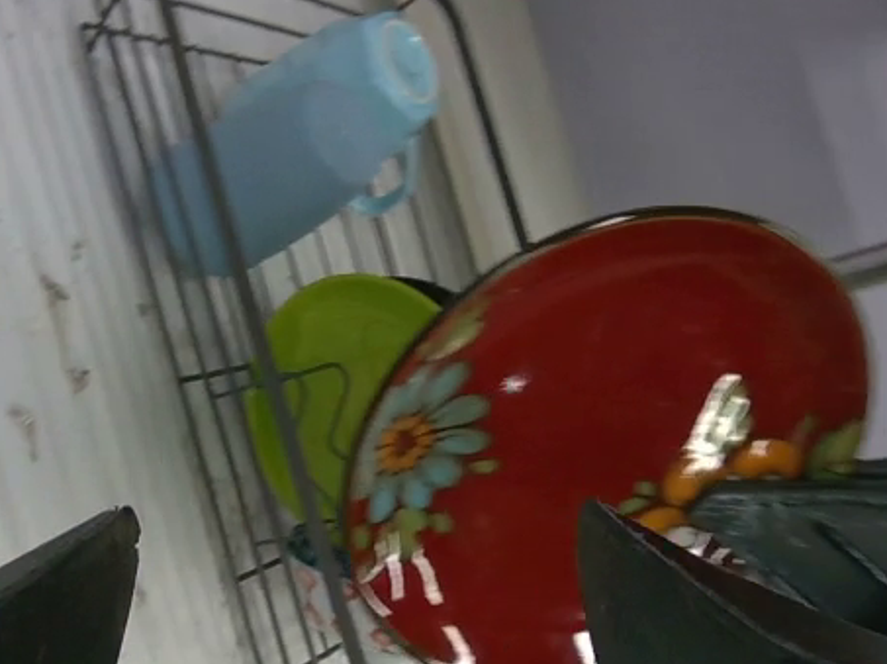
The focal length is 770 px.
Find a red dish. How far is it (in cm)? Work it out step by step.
Position in the image: (660, 355)
Endpoints: (375, 610), (810, 255)
Apparent span = √((810 - 375)² + (610 - 255)²) = 561 px
Physical span ≈ 15.3 cm
Depth = focal length × physical span / apparent span = 770 × 15.3 / 561 = 21.0 cm
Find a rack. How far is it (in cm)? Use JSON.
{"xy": [157, 96], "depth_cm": 45.1}
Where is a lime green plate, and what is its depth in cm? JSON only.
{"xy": [353, 326], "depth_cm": 39.8}
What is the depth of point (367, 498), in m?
0.216
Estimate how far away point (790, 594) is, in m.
0.241
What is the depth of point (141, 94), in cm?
44.4
